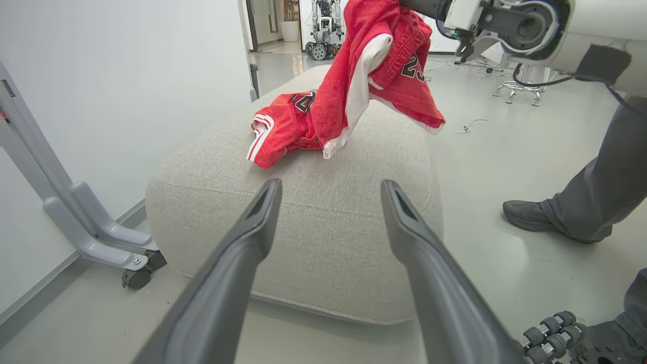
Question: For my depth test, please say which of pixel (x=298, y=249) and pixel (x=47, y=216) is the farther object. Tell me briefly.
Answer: Looks like pixel (x=47, y=216).

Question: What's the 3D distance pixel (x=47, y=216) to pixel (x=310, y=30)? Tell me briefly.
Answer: Close to 391.8 cm.

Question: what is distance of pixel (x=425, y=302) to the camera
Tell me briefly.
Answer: It's roughly 6.8 cm from the lens.

